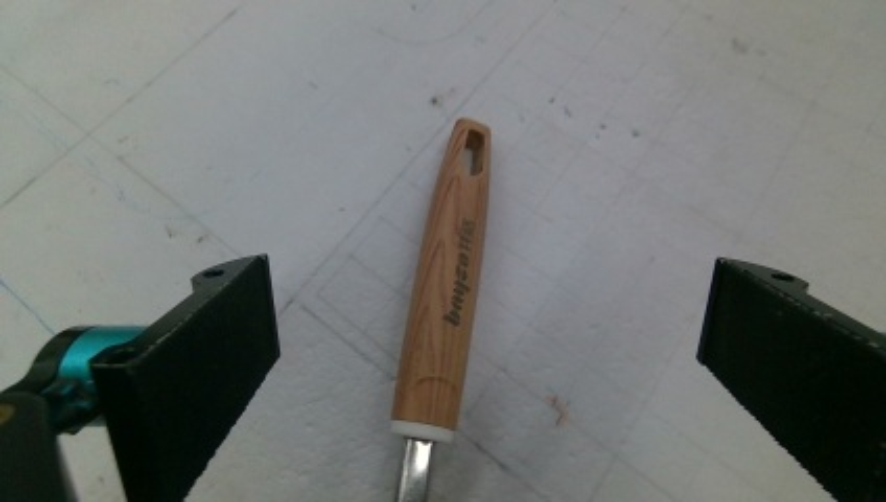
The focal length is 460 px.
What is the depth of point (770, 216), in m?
0.182
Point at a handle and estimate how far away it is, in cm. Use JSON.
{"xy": [448, 272], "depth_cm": 15.4}
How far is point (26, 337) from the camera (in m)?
0.166
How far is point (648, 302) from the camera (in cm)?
17.0
